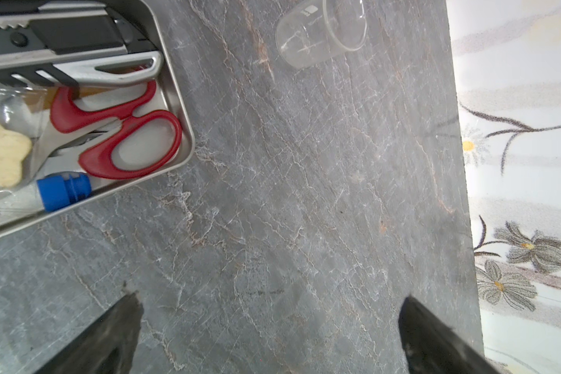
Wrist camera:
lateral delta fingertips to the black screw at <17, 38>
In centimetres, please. Left 10.6 centimetres.
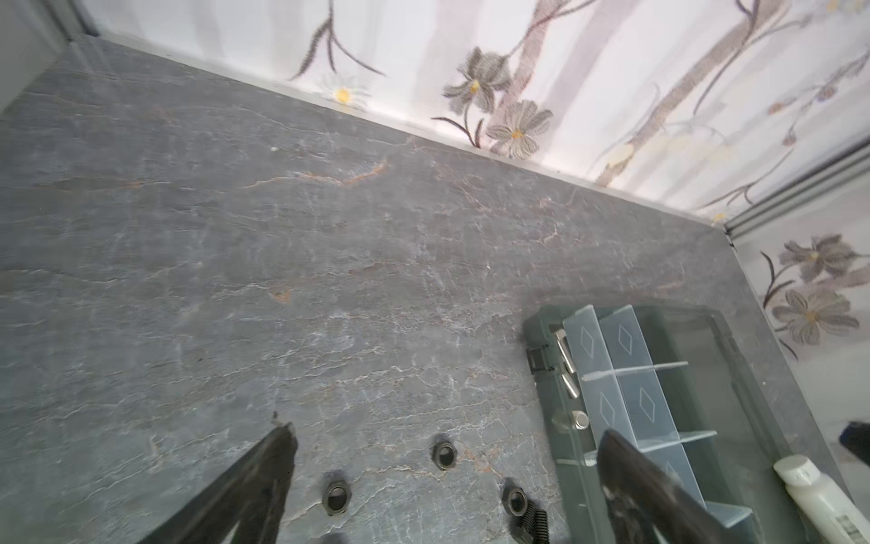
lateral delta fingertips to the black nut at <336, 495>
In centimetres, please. Left 8.6 centimetres.
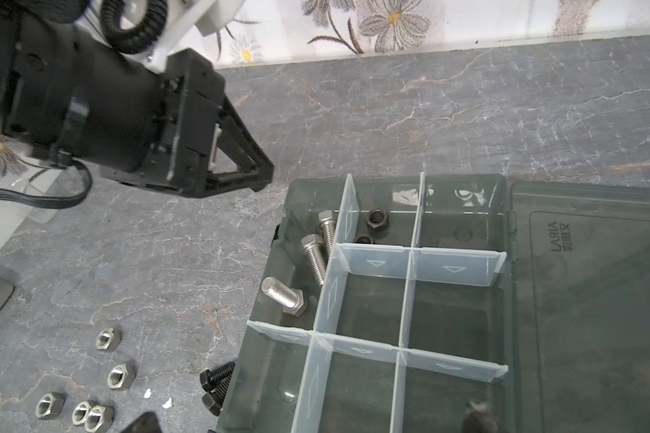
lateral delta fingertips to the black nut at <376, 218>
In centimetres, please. Right 7.1 centimetres.
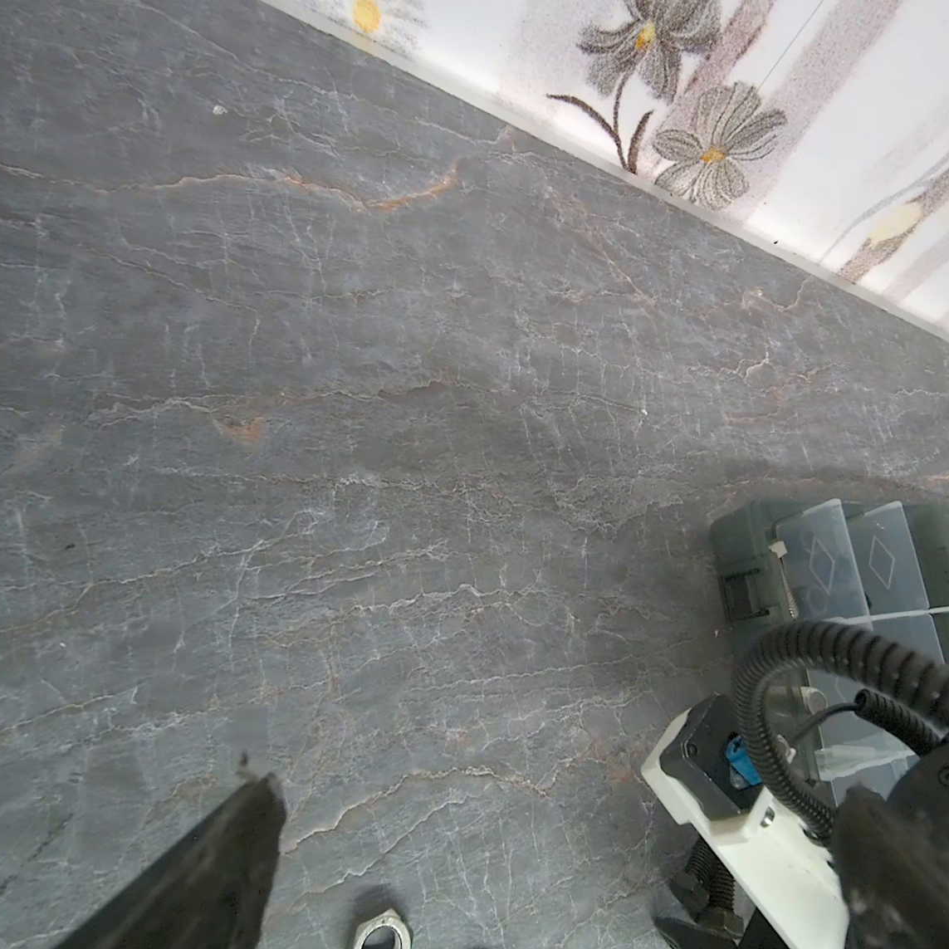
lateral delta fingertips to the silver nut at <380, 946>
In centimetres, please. Left 7.0 centimetres.
